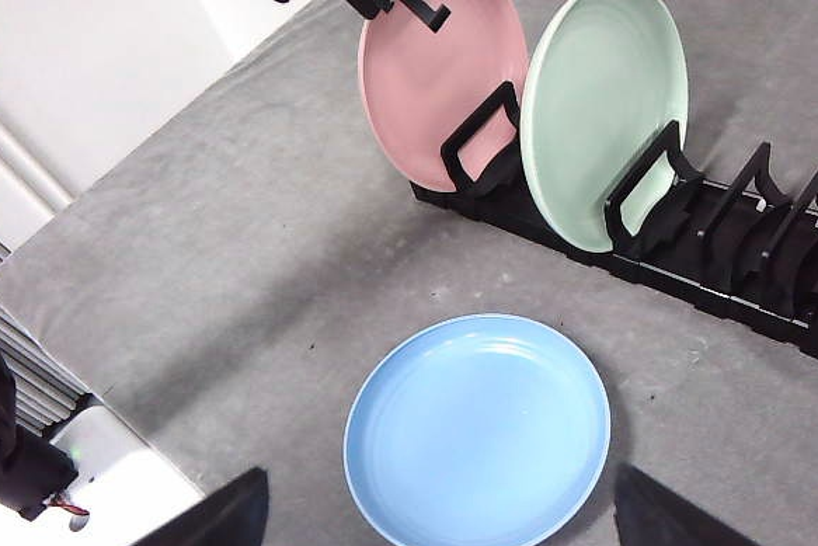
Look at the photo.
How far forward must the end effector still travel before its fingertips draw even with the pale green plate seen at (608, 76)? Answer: ~0.422 m
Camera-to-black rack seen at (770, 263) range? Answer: ~0.431 m
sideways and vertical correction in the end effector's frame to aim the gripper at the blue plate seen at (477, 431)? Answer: right by 0.028 m, down by 0.169 m
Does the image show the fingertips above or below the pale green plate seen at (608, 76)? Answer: below
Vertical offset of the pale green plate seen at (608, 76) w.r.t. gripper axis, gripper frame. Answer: up by 0.081 m
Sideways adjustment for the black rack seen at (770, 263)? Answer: right by 0.224 m
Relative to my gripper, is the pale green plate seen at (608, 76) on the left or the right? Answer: right
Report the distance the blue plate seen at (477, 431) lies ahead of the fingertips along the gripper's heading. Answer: ~0.314 m
